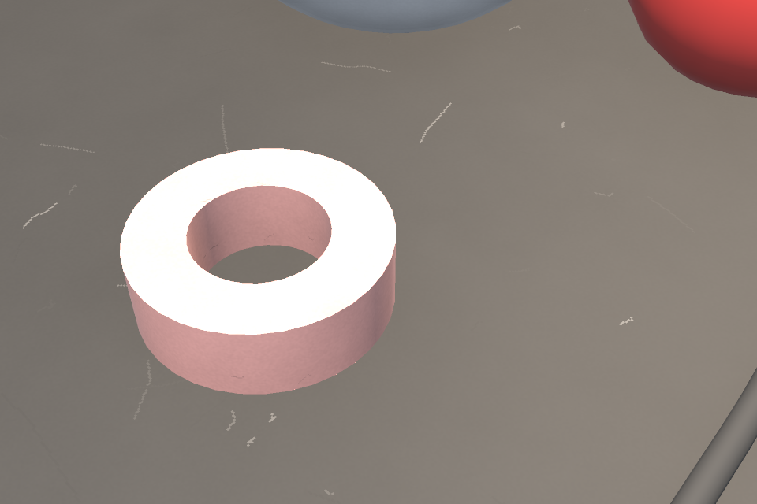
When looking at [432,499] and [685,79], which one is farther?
[685,79]

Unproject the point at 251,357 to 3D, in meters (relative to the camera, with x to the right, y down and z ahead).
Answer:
(-0.026, 0.021, 0.192)

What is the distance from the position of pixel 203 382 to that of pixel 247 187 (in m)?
0.047

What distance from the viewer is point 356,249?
205mm

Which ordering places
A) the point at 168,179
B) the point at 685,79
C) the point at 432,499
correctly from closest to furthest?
the point at 432,499 < the point at 168,179 < the point at 685,79

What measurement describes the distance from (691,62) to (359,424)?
141 millimetres

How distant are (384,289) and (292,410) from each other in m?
0.032

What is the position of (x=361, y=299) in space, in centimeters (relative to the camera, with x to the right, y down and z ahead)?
(-0.4, 1.0, 19.6)

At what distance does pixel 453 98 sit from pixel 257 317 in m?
0.116

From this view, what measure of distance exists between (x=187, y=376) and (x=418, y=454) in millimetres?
52

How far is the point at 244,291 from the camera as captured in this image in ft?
0.643

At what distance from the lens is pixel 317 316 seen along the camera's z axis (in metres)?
0.191

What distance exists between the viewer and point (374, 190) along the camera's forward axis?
0.219 m

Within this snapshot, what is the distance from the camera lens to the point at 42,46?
0.301m

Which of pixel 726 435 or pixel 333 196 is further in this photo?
pixel 333 196

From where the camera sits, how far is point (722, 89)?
267mm

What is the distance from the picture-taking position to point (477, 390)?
0.201 metres

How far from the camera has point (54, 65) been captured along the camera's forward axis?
0.961 ft

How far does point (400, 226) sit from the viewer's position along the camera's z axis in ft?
0.784

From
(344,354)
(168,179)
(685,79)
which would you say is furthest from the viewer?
(685,79)

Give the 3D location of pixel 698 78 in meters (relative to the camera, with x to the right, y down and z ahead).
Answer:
(0.090, -0.049, 0.267)

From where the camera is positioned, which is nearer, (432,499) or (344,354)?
(432,499)

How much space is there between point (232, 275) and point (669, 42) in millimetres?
135
